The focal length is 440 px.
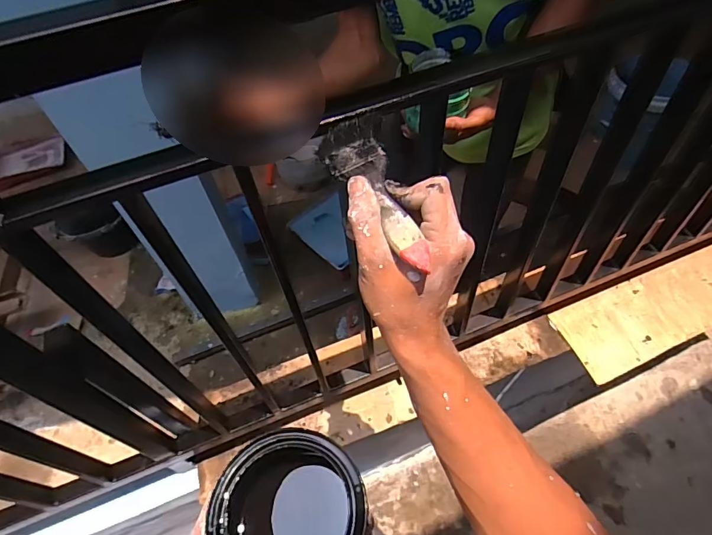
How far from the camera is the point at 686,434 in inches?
54.37

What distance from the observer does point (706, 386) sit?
1.46 metres

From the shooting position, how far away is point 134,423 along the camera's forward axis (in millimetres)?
717

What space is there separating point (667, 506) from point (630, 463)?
0.13 m

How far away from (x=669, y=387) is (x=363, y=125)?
160.1cm

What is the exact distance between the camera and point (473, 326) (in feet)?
2.88

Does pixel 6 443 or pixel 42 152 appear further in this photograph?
pixel 42 152

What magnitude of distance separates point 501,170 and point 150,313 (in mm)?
1480

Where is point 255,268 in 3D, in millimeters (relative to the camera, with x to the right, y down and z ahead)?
(-367, 3, 1614)

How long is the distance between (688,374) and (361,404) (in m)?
1.27

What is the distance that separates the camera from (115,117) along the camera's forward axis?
1.03 metres

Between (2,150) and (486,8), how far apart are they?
245.5 centimetres

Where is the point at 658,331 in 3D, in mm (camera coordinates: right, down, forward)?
(670, 141, 975)

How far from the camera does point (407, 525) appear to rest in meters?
1.30

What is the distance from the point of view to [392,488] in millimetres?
1358

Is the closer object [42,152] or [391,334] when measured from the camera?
[391,334]

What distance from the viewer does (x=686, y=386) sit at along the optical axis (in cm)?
147.2

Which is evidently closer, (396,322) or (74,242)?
(396,322)

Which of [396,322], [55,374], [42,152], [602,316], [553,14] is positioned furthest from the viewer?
[42,152]

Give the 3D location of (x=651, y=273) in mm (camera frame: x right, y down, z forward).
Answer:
(703, 15, 1046)

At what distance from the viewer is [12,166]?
2182 mm

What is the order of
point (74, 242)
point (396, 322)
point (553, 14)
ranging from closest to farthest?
point (396, 322), point (553, 14), point (74, 242)

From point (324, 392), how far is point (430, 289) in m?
0.57
